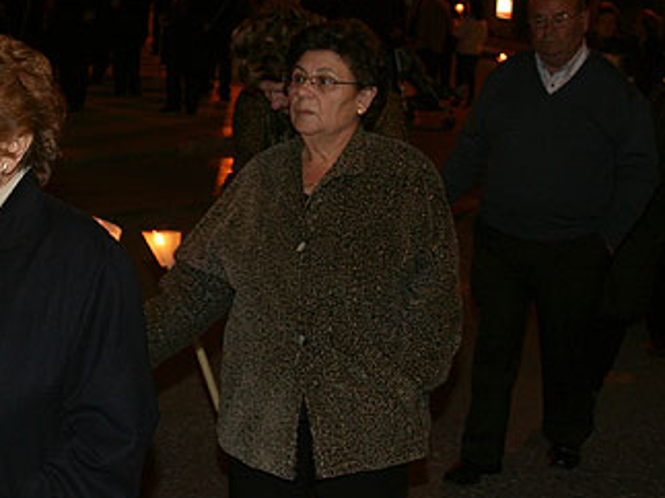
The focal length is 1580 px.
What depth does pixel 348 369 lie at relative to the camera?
13.4ft

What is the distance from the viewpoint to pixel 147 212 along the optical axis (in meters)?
12.5

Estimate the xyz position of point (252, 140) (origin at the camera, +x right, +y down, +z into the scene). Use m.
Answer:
(-0.28, -0.37, 5.45)

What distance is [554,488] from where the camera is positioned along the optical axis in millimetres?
6595

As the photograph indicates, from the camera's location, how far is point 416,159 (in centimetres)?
431

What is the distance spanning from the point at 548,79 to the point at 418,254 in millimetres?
2335

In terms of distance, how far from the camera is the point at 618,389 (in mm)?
8195

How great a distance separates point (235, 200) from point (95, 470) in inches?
55.6

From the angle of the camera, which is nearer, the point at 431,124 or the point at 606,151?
the point at 606,151

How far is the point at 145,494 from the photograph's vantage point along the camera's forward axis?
626 cm

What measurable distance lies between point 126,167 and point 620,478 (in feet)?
29.2

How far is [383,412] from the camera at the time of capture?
4.13 metres

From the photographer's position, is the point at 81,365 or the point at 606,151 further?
the point at 606,151

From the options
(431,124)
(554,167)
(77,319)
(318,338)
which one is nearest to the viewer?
(77,319)

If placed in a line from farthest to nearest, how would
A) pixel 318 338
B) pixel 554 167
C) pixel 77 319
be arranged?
pixel 554 167
pixel 318 338
pixel 77 319

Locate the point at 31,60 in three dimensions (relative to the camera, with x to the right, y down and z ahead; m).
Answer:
(-0.62, -0.39, 3.23)

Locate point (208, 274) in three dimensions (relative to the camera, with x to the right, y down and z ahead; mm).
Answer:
(-332, 69, 4244)

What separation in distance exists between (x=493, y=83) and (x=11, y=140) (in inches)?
141

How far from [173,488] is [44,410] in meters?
3.39

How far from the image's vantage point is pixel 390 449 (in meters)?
4.14

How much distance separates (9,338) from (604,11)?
9.64m

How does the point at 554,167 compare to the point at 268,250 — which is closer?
the point at 268,250

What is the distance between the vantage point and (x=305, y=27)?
4877 millimetres
